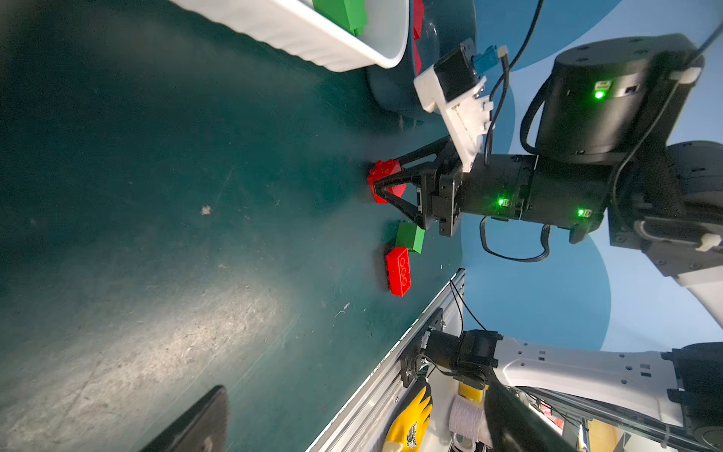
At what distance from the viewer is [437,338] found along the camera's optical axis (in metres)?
0.505

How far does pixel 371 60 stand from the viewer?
19.8cm

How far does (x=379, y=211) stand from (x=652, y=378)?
0.382 meters

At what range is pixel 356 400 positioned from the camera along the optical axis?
35.3cm

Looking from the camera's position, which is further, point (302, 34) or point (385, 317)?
point (385, 317)

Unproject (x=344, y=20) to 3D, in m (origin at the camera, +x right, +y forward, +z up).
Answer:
(-0.010, 0.214, 0.177)

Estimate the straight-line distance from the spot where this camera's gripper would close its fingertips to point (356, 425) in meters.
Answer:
0.324

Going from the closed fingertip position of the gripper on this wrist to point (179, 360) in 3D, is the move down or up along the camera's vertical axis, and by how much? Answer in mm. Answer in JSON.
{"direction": "down", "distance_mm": 20}

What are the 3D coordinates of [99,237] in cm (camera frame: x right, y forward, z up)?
(-13.4, 13.3, 0.5)

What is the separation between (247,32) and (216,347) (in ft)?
0.674

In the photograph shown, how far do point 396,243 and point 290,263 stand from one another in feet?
0.664

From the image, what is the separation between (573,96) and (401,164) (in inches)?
6.85

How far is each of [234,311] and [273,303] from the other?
0.115 ft

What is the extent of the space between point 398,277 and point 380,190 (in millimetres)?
133

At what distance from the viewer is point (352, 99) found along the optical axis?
0.278 meters

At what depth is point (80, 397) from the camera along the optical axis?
0.133 meters

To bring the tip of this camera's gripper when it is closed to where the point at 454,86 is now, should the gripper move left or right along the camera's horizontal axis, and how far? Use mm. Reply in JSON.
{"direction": "right", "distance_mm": 77}

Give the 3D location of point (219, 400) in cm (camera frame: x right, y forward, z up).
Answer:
(-4.6, 8.6, -4.9)

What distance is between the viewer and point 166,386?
165mm

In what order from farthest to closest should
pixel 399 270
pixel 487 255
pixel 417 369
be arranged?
pixel 487 255 > pixel 417 369 > pixel 399 270

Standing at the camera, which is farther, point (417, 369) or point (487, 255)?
point (487, 255)

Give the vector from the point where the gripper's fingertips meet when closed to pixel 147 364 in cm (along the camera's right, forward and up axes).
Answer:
(-12.7, 6.1, -1.6)

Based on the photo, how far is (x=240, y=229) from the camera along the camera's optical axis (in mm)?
193

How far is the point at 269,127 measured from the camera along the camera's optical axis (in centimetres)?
20.3

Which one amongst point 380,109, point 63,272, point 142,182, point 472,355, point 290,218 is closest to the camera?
point 63,272

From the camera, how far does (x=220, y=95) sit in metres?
0.172

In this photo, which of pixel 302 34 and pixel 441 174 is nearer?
pixel 302 34
